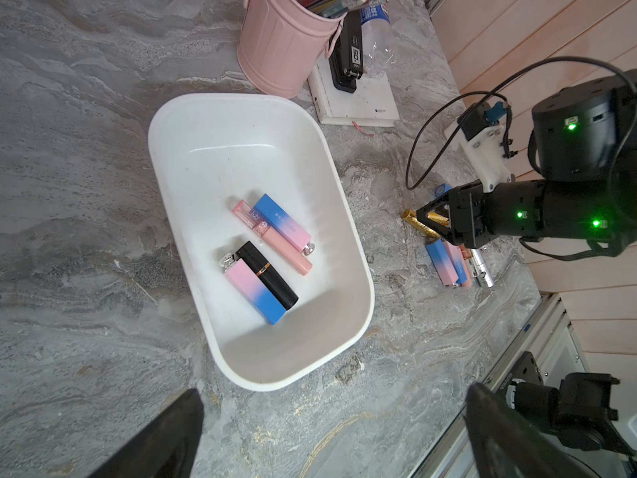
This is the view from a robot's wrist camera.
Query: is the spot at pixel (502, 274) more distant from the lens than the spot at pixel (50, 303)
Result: yes
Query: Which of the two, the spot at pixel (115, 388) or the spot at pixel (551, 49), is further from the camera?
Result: the spot at pixel (551, 49)
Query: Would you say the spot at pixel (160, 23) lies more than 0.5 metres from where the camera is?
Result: no
